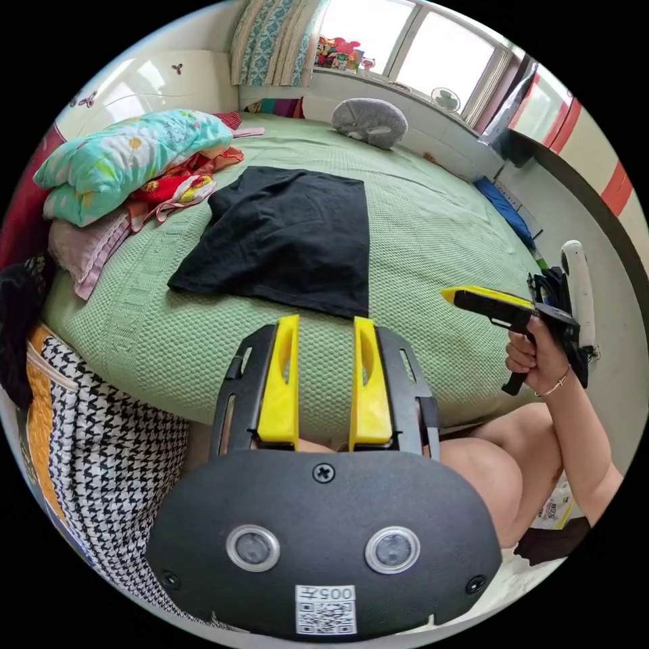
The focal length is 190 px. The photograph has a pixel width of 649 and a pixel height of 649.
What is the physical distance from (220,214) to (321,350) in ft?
0.832

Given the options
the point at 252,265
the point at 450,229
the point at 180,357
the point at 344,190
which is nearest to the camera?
the point at 180,357

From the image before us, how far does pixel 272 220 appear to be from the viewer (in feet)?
0.817

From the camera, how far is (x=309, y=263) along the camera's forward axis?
0.800 feet

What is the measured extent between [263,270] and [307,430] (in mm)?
210

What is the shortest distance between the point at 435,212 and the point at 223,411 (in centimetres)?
62.0

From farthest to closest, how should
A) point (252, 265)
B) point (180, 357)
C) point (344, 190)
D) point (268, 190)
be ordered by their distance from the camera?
point (344, 190) > point (268, 190) > point (252, 265) > point (180, 357)

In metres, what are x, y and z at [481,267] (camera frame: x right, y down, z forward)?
(0.398, -0.159, 0.379)

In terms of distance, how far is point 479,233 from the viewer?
474mm

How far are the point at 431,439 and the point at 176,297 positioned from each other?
0.953ft

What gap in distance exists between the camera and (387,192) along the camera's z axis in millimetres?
409

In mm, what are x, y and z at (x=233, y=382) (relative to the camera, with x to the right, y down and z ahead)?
(-42, 24, 77)

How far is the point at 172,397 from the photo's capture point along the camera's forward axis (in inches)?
6.97

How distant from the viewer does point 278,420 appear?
6.6 centimetres

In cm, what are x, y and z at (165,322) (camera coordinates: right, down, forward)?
(-20.1, -0.9, 18.5)

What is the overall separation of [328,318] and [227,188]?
294 millimetres

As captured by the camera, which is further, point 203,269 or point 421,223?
point 421,223

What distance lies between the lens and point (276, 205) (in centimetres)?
27.2

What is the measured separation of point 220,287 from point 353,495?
9.58 inches

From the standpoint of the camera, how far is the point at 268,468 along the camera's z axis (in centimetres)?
4.7

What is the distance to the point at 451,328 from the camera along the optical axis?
0.277 metres

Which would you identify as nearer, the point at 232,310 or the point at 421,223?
the point at 232,310

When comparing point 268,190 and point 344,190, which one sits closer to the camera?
point 268,190
